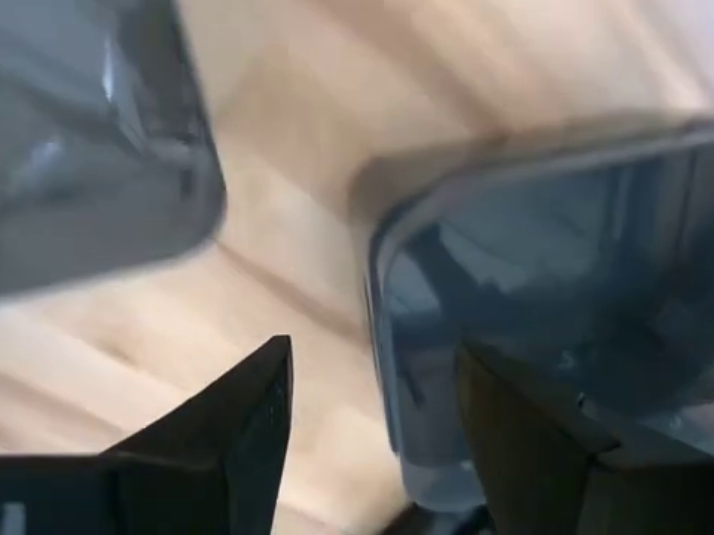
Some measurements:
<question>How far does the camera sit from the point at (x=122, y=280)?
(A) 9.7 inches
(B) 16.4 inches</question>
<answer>A</answer>
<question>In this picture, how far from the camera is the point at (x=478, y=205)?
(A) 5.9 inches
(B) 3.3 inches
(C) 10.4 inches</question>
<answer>C</answer>
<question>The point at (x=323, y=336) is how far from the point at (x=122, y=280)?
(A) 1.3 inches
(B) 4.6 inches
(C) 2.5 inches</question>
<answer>B</answer>
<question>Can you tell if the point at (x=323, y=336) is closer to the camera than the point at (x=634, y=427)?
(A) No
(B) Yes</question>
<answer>A</answer>
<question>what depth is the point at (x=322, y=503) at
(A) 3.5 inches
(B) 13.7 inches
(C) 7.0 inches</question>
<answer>B</answer>
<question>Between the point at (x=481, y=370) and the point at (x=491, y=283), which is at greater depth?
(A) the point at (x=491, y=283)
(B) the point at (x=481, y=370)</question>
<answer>A</answer>
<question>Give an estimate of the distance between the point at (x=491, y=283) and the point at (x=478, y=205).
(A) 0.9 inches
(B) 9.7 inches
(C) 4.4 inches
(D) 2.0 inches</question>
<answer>D</answer>
